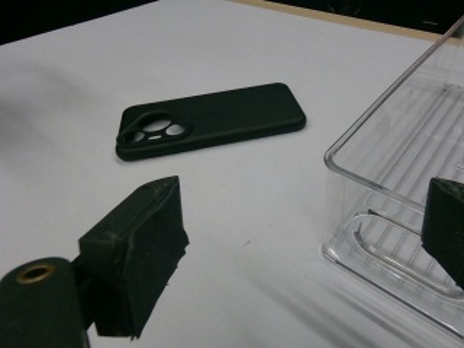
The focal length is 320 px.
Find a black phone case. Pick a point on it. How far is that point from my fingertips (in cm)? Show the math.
Where the fingertips would meet: at (299, 197), depth ~ 11.2 cm
Black phone case: at (238, 115), depth ~ 28.6 cm
Forward = object depth - fingertip depth = 28.6 - 11.2 = 17.4 cm
Right of the fingertips ~ -4.1 cm
Down from the fingertips ~ -6.2 cm
Total distance = sqrt(forward**2 + right**2 + down**2) = sqrt(17.4**2 + (-4.1)**2 + (-6.2)**2) = 18.9 cm
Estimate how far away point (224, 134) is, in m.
0.267
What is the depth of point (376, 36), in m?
0.432
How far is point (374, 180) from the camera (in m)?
0.231
